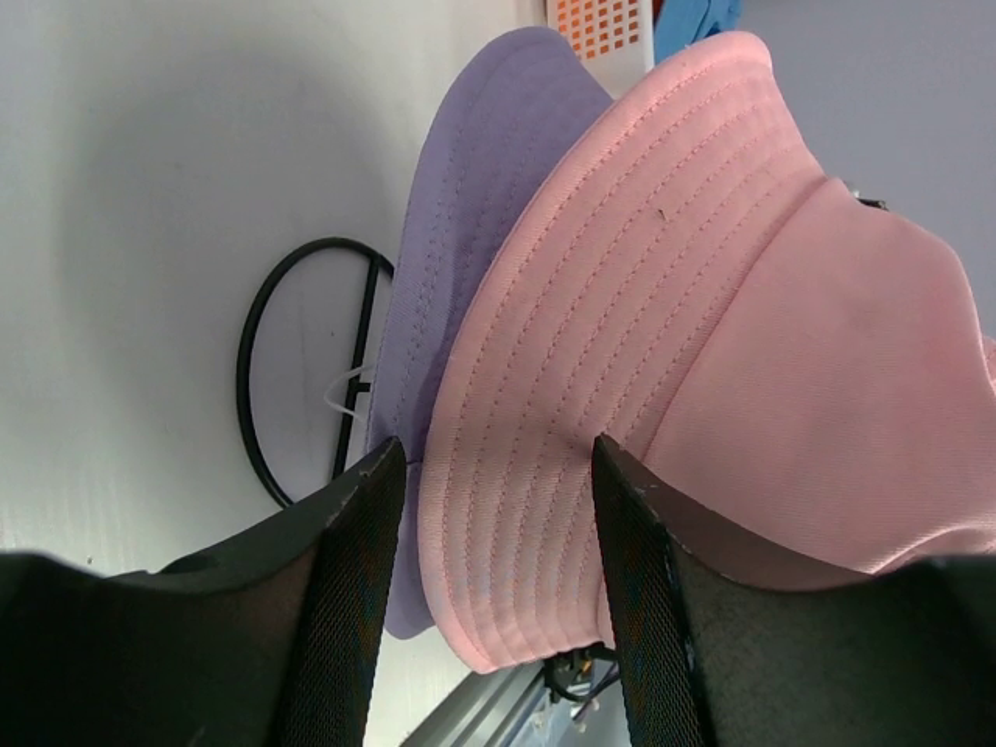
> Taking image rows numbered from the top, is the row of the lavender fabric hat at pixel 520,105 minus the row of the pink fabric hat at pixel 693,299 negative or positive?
negative
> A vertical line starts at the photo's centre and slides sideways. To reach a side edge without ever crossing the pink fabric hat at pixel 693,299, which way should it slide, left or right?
left
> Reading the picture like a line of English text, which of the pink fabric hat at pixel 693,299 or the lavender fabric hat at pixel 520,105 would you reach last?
the pink fabric hat
